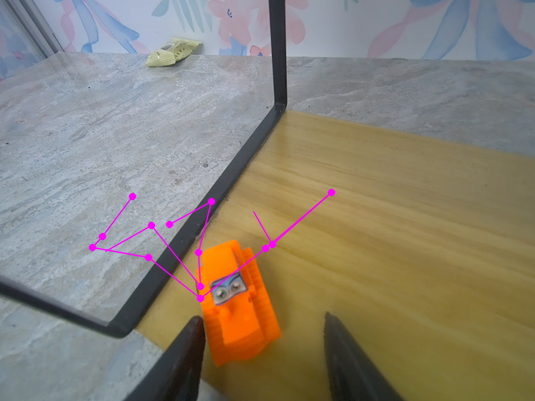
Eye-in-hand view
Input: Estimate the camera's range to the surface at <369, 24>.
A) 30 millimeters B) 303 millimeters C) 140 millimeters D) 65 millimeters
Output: B)
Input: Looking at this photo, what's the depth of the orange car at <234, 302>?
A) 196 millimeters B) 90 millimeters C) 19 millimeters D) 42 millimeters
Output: B)
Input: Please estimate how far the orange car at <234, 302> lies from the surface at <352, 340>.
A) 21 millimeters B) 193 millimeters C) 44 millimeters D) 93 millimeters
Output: C)
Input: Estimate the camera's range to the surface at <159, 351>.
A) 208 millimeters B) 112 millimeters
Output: B)
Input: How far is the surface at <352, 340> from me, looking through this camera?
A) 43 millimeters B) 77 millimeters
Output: B)
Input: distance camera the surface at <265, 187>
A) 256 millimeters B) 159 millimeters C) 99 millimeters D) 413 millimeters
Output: B)
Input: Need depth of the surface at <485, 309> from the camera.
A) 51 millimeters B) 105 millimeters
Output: B)
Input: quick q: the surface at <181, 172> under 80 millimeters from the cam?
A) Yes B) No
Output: B)
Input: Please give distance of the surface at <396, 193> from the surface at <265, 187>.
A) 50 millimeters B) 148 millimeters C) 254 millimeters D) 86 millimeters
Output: D)
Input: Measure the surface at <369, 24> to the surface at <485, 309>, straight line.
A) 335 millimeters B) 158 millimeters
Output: A)
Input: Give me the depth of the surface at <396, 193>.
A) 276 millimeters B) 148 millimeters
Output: B)
